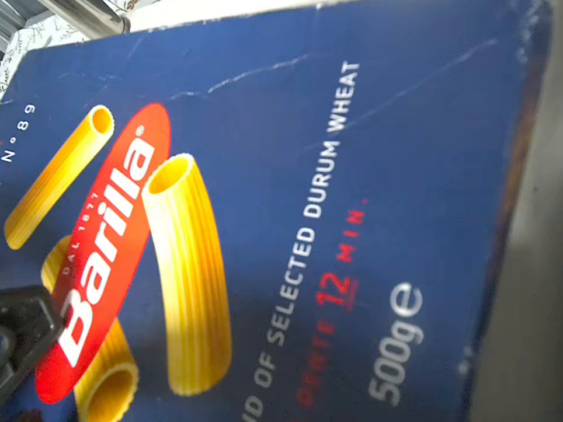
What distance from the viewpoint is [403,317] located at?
0.234 ft

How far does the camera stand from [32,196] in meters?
0.137

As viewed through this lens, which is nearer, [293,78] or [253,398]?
[253,398]

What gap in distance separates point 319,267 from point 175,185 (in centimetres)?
4.8

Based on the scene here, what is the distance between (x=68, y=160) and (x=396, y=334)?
0.400 ft

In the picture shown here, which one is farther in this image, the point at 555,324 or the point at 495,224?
the point at 555,324

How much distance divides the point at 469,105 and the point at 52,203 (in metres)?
0.128

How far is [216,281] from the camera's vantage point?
9.1 cm

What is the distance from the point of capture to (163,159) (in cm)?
11.2

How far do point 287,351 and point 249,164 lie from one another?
4.3cm

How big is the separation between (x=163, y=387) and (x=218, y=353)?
0.016m

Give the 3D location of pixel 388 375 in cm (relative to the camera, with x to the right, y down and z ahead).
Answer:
(1.8, 2.6, 6.9)

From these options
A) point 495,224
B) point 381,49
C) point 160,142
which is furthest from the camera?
point 160,142

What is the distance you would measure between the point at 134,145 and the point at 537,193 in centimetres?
12.9

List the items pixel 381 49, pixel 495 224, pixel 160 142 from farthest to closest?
pixel 160 142, pixel 381 49, pixel 495 224

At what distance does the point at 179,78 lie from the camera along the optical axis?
0.120m

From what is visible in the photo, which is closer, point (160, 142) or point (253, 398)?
point (253, 398)

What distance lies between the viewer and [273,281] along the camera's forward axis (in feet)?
0.278

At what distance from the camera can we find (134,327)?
3.83 inches

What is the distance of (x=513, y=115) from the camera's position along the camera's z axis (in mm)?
75

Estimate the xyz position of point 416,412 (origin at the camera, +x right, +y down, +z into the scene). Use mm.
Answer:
(21, 30, 66)

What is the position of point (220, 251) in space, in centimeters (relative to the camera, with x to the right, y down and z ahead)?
(-1.5, 0.9, 9.3)

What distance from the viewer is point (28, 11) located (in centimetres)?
54.9
